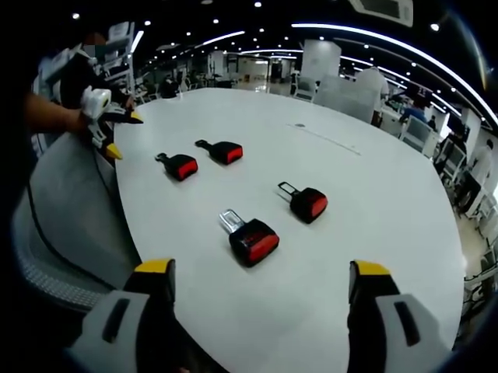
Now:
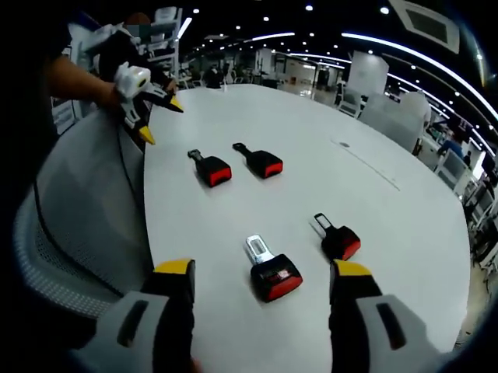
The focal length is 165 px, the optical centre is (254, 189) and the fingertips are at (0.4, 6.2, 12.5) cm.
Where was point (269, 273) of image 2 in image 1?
[246, 237]
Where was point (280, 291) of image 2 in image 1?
[259, 250]
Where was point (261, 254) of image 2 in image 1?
[235, 224]
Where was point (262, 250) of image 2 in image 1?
[236, 221]
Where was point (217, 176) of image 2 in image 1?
[185, 169]
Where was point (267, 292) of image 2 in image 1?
[247, 254]
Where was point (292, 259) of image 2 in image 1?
[265, 221]
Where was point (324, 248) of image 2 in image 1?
[292, 209]
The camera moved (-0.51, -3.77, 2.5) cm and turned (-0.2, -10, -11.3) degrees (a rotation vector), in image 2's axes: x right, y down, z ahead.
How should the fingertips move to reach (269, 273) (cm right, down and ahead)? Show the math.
Match in image 1: (246, 237)
Lens distortion: too large to triangulate
Depth ≈ 16.5 cm
Right of the camera ≈ 1.6 cm
Down from the camera ≈ 9.3 cm
Offset = (right, down, depth) - fingertips = (1.6, 9.3, 16.5) - (0.4, 6.2, 12.5) = (1.2, 3.1, 4.0) cm
Between the fingers? no
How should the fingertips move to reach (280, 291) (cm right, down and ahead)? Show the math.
Match in image 1: (259, 250)
Lens distortion: too large to triangulate
Depth ≈ 15.4 cm
Right of the camera ≈ 2.8 cm
Down from the camera ≈ 11.1 cm
Offset = (right, down, depth) - fingertips = (2.8, 11.1, 15.4) - (0.4, 6.2, 12.5) = (2.4, 4.9, 2.9) cm
Between the fingers? no
